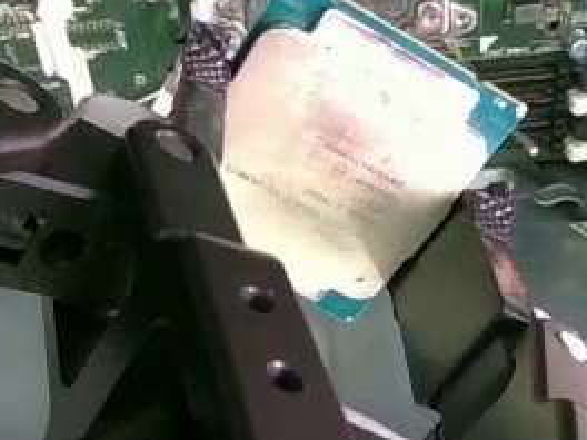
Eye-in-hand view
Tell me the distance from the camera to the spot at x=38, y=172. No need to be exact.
102 mm
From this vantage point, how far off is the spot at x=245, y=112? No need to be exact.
139 mm
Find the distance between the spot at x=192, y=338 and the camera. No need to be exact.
81 mm
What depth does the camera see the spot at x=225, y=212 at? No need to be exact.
103 mm
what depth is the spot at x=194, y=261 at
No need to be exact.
87 mm
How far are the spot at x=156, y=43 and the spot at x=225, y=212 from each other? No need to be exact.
230 mm
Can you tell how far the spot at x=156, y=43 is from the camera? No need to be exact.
320 mm
